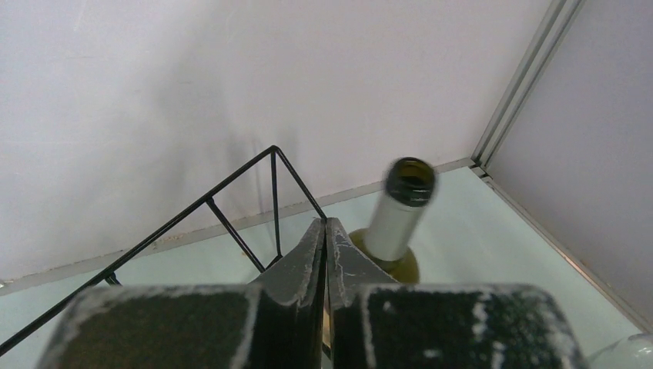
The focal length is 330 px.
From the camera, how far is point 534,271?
49.1 cm

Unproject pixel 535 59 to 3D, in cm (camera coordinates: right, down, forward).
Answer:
(34.3, -20.9, 54.4)

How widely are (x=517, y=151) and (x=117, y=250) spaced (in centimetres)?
69.8

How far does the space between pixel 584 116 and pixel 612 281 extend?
27.4 cm

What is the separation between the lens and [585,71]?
1.640 ft

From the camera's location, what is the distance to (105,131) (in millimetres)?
344

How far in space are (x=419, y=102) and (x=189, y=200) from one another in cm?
37.4

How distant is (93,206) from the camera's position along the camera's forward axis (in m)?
0.397

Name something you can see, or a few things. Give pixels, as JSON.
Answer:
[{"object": "bottle", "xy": [401, 219]}]

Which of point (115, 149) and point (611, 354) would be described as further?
point (115, 149)

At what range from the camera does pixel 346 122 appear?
1.596ft

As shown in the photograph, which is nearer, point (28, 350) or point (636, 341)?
point (636, 341)

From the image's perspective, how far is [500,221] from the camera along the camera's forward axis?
556 millimetres

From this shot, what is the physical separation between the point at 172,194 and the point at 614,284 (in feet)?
2.283

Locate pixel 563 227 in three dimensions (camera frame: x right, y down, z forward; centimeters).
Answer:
(41.9, 7.7, 58.7)

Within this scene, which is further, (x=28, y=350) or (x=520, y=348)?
(x=28, y=350)

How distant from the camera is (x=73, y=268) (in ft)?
1.418

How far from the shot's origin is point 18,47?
0.270 m
